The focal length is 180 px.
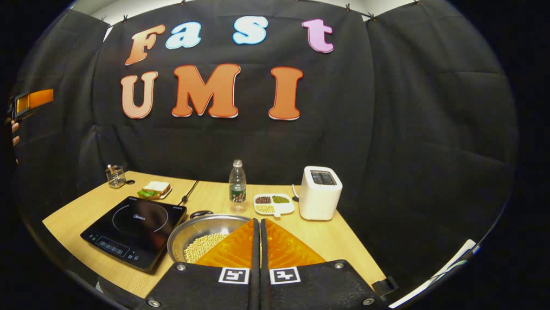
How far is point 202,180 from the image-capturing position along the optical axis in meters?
0.92

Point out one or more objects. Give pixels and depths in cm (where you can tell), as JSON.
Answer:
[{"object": "steel pot", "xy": [192, 235], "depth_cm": 39.5}, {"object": "water bottle", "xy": [237, 186]}, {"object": "wooden table", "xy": [338, 240], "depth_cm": 46.0}, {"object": "black induction cooktop", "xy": [135, 227], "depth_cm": 33.4}, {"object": "white toaster", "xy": [320, 193], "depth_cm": 54.5}, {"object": "glass cup", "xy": [115, 176]}]

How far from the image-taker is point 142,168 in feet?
2.69

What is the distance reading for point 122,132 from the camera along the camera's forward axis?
0.75 m

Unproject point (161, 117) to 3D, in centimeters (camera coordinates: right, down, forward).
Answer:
(-60.8, -22.2, 76.8)

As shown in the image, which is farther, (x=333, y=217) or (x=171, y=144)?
(x=171, y=144)

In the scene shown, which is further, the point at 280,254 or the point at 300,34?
the point at 300,34

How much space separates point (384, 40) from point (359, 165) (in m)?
0.93

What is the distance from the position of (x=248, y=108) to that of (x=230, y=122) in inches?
4.89

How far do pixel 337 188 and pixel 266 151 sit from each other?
0.49 metres

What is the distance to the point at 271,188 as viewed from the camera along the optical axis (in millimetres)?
843

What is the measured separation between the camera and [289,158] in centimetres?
95.3

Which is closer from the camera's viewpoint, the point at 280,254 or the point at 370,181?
the point at 280,254

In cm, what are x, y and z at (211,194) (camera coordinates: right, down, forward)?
(-28.6, 20.9, 73.5)

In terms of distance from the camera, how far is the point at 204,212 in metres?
0.55

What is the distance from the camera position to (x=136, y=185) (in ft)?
2.16

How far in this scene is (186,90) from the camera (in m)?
0.75

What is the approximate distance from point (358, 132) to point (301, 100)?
0.39 meters
